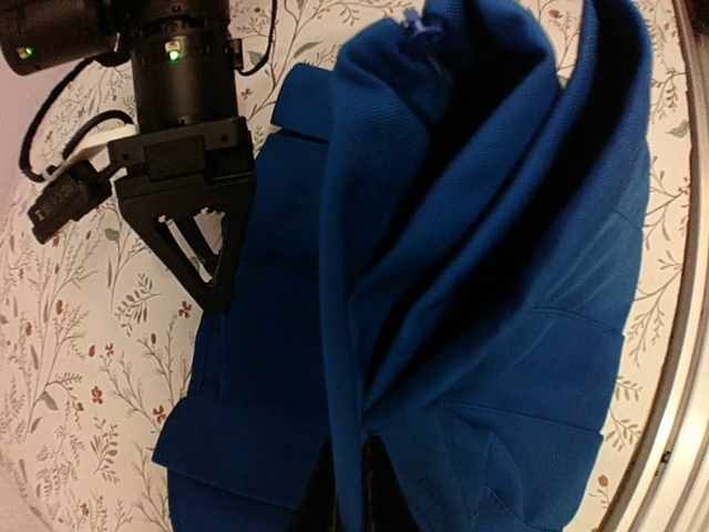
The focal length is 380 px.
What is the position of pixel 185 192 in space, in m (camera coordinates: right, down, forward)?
(-0.074, -0.031, 0.156)

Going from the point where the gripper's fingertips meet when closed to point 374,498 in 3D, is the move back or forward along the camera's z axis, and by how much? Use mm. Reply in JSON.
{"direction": "back", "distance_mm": 29}

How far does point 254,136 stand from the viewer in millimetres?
269

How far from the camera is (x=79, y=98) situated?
1.215 ft

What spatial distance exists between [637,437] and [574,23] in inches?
11.73

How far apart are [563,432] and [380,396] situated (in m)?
0.112

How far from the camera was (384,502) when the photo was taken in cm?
6.3

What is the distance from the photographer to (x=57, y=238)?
318 millimetres

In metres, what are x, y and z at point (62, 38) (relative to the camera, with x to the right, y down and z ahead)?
(-0.143, -0.110, 0.126)

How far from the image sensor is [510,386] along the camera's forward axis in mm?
174

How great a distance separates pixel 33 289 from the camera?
0.317 m

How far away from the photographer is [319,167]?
0.235 meters

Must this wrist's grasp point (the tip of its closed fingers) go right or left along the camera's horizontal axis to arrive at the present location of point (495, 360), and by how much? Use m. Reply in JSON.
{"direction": "right", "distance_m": 0.071}

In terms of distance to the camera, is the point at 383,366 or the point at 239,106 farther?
the point at 239,106

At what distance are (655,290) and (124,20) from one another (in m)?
0.335

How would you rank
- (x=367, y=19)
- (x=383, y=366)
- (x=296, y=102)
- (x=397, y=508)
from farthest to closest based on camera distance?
1. (x=367, y=19)
2. (x=296, y=102)
3. (x=383, y=366)
4. (x=397, y=508)

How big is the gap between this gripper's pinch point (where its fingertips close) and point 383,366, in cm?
5.0

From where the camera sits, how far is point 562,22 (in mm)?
225

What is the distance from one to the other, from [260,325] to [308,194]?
0.086 m

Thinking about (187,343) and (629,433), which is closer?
(629,433)

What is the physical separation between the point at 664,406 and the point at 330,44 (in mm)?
349

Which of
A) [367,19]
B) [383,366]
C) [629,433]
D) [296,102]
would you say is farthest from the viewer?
[367,19]

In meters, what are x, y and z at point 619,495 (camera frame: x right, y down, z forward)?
(0.159, 0.139, 0.154)

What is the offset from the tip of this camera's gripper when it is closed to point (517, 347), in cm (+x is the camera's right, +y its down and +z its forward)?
(8.3, -0.9, 7.9)

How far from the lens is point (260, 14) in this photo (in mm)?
305

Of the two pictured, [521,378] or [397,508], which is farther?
[521,378]

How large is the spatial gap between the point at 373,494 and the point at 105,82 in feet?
1.627
